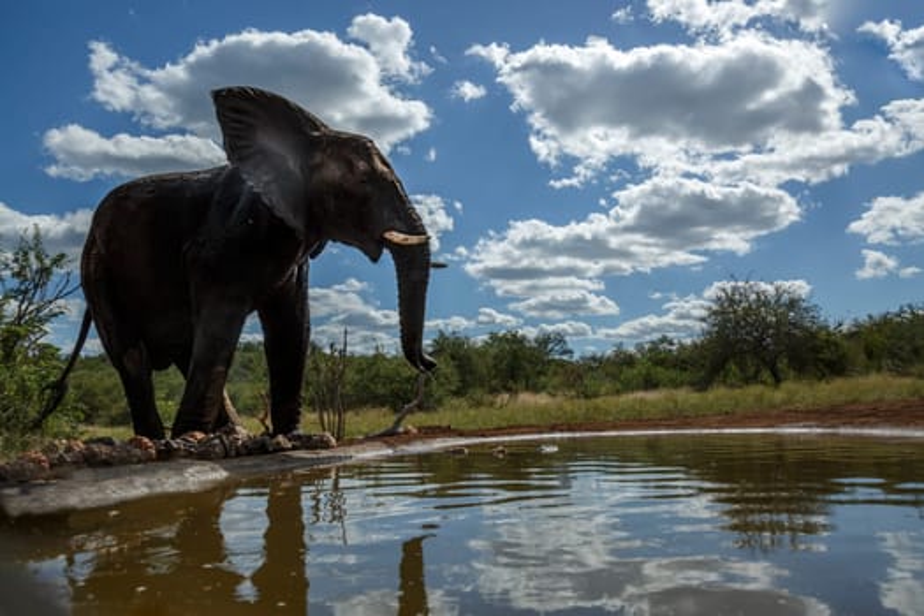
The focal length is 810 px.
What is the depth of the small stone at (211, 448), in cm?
565.4
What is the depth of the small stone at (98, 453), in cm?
459.4
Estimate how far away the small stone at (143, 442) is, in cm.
497.3
